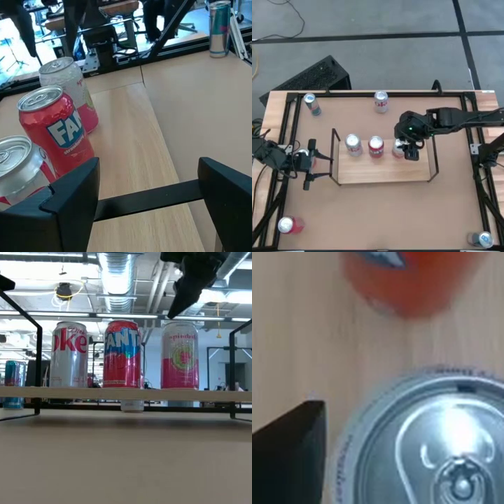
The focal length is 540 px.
Estimate the distance between the camera and the spot at pixel <438, 294>.
[A] 1.8 inches [B] 3.8 inches [C] 8.3 inches [D] 17.8 inches
C
Quick one: the spot at pixel <371, 331> or the spot at pixel <306, 471>, which is farther out from the camera?
[A] the spot at pixel <371, 331> [B] the spot at pixel <306, 471>
A
What is the true 3D distance from the spot at pixel <389, 321> to the spot at pixel <371, 331>?
0.4 inches
I want to know how far the spot at pixel <284, 304> is from the camera.
[A] 9.3 inches [B] 15.1 inches
A
Distance, the spot at pixel <438, 294> to the spot at pixel <309, 292>?
[A] 4.8 inches [B] 2.4 inches
B
What's the range from the camera to the spot at pixel <309, 292>?
[A] 9.4 inches [B] 14.6 inches
A
How far does the spot at pixel <389, 321> lie from the point of view of this shot?
[A] 24.2 inches [B] 9.5 inches [C] 15.2 inches
B
the depth at the spot at pixel <326, 311>?
[A] 26.6 inches [B] 9.4 inches [C] 15.8 inches [D] 44.8 inches
B
